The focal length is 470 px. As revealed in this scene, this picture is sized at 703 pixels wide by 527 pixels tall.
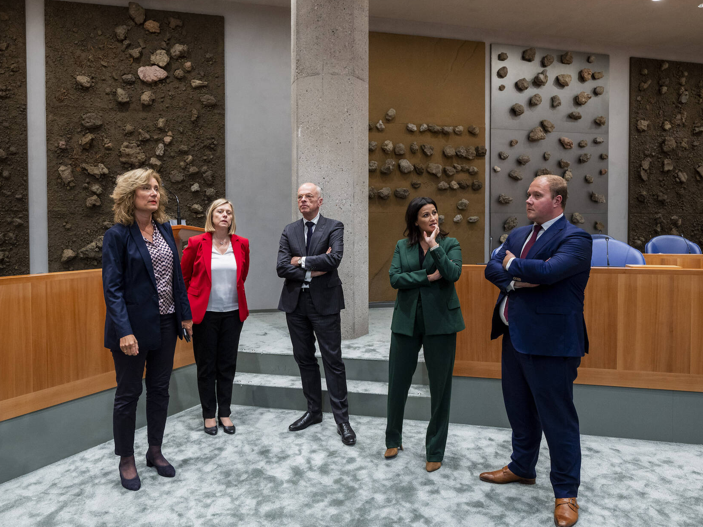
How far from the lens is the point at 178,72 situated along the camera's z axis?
5646mm

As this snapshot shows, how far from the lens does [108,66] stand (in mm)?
5496

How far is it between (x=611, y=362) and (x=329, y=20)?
3501 mm

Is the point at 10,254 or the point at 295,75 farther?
the point at 10,254

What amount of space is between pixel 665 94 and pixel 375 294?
5.42 meters

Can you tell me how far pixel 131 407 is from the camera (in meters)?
2.41

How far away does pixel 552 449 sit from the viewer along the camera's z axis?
2.11 m

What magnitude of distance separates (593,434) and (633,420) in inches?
9.9

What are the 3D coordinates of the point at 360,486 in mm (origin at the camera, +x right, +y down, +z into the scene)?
(46, 1128, 2397)

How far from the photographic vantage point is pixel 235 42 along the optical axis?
5.84 metres

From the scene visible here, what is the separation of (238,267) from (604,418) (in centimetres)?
255

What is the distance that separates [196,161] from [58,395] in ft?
11.9

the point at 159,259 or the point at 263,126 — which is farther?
the point at 263,126

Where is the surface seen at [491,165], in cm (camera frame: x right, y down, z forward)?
(199, -138, 670)

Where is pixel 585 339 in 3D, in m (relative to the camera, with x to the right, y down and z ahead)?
(1.07, 0.35, 2.16)

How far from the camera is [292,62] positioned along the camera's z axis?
4.39m

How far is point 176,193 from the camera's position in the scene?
5.73 metres

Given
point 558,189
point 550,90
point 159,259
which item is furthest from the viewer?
point 550,90

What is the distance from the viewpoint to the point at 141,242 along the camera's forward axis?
2350 millimetres

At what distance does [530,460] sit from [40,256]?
5.53 meters

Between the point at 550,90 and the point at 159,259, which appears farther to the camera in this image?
the point at 550,90

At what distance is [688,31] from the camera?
664 centimetres

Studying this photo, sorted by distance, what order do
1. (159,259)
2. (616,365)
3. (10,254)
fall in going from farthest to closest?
(10,254) → (616,365) → (159,259)
